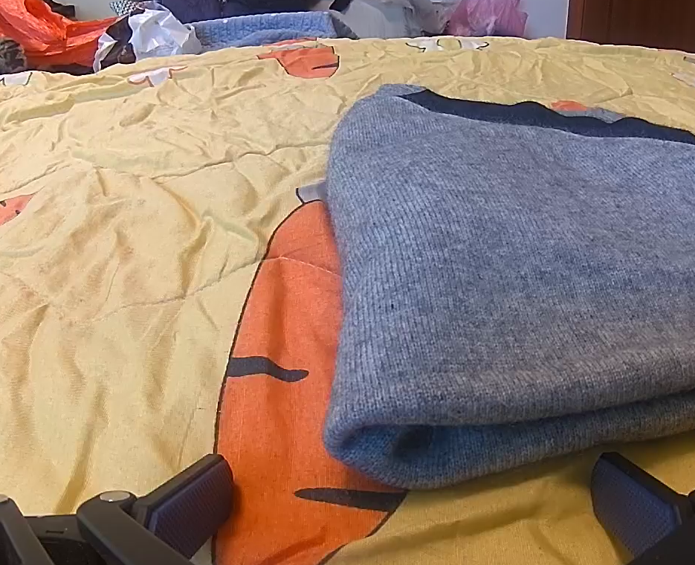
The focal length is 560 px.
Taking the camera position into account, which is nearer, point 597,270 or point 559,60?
point 597,270

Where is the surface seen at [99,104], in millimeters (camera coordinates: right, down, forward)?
(-244, -175, 485)

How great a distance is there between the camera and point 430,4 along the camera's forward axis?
6.097ft

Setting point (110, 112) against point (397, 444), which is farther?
point (110, 112)

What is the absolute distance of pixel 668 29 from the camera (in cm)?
197.9

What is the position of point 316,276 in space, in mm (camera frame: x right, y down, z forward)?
(-12, -3, 222)

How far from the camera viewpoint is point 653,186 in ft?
0.635

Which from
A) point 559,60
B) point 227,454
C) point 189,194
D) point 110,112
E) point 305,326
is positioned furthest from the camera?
point 559,60

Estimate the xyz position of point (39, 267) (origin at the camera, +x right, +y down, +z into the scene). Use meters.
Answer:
(-0.151, -0.010, 0.242)

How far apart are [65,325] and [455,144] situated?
0.591ft

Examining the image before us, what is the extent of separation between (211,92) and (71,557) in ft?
1.518

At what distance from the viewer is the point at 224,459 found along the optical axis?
0.454 feet

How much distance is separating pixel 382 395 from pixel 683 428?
3.43 inches

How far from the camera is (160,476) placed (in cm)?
14.5

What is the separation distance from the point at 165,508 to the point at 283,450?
0.052 metres

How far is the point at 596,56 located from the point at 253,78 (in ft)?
1.337

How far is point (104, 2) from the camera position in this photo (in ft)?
7.381

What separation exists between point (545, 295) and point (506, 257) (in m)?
0.017

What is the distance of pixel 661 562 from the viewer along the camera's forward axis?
0.207 feet

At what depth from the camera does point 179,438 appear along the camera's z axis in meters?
0.157

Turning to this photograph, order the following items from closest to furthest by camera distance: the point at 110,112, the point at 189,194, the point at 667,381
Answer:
1. the point at 667,381
2. the point at 189,194
3. the point at 110,112

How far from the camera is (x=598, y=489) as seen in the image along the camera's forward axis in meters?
0.122

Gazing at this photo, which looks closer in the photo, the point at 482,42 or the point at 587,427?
the point at 587,427
